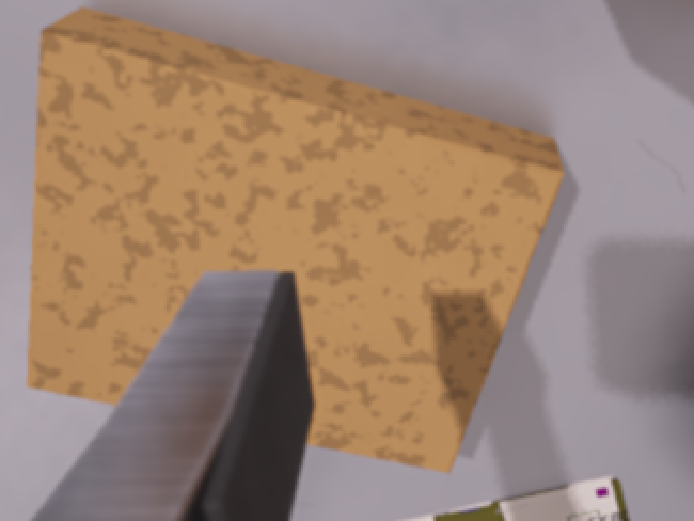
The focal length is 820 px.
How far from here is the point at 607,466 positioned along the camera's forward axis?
214mm

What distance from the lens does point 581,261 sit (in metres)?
0.184

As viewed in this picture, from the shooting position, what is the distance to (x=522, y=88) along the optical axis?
165mm

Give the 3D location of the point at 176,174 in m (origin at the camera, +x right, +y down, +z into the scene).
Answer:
(-0.032, -0.016, 0.162)

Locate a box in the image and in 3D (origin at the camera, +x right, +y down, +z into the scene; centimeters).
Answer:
(276, 191), at (-1.3, -1.3, 16.1)

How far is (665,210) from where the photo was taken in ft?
0.574

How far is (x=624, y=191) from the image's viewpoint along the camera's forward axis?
0.570ft

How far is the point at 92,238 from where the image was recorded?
0.171 metres

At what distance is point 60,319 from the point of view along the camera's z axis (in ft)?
0.596

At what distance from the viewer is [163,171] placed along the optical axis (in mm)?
162
